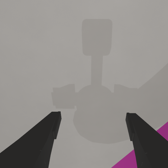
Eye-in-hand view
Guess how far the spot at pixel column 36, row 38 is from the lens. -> 194 mm
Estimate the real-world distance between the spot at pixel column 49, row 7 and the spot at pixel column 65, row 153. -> 274 mm
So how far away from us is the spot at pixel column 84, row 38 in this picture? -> 191 mm
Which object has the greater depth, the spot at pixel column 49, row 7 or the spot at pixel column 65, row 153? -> the spot at pixel column 65, row 153
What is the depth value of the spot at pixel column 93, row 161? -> 328 mm
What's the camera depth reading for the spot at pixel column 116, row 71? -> 213 mm
